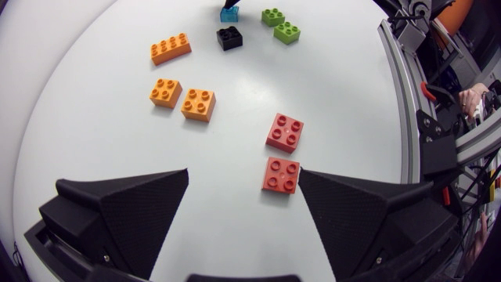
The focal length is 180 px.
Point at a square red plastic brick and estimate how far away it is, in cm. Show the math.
Location: (280, 177)
Opposite edges: (278, 191), (284, 160)
Span in the image = sqrt((284 - 278)^2 + (191 - 160)^2) = 32 px
Actual span: about 3.0 cm
Distance = focal length * actual span / span in the image = 180 * 3.0 / 32 = 16.9 cm
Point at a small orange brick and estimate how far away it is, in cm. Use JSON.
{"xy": [164, 95], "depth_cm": 20.1}
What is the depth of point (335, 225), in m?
0.066
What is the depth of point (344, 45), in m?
0.262
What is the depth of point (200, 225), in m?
0.160
